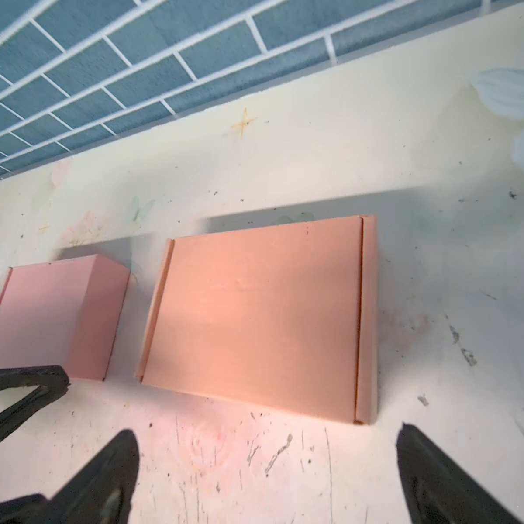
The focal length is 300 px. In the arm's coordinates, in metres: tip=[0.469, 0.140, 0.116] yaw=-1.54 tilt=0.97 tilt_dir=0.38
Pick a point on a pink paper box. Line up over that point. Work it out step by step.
Pink paper box: at (59, 308)
Going straight down, the gripper lands at: (337, 430)
Gap right in the image ~ -0.236 m
Gap up in the image ~ 0.095 m
Image right, in the arm's axes = (cos(yaw), sin(yaw)) = (cos(-1.54), sin(-1.54)) = (0.031, -1.000)
Image up, in the arm's axes = (-sin(yaw), cos(yaw)) = (1.000, 0.031)
Move = gap right * image right + gap up * image up = -0.236 * (0.031, -1.000) + 0.095 * (1.000, 0.031) = (0.088, 0.239) m
Target = tip + move = (0.469, 0.140) + (0.088, 0.239) = (0.557, 0.379) m
Distance to move = sqrt(0.088**2 + 0.239**2) = 0.255 m
Lined up to begin with (within 0.02 m)? 0.255 >= 0.02, so no
